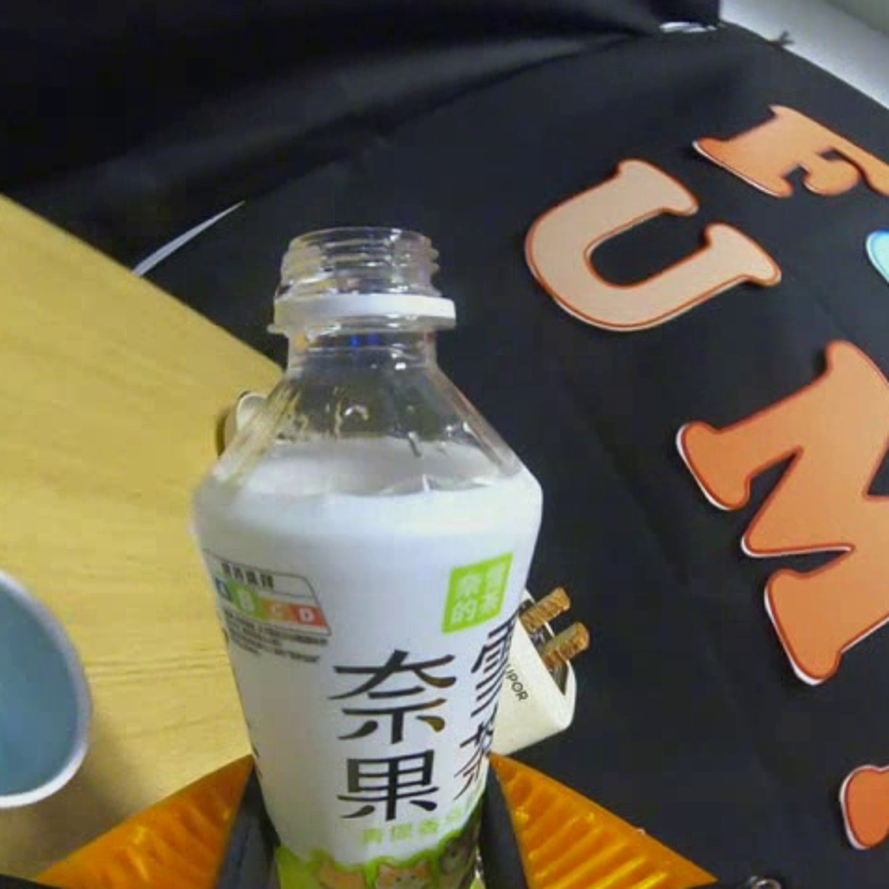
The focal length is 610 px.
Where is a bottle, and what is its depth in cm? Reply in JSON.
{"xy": [369, 501], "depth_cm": 7.8}
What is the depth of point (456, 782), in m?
0.102
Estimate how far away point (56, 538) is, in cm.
31.8
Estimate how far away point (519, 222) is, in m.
0.749
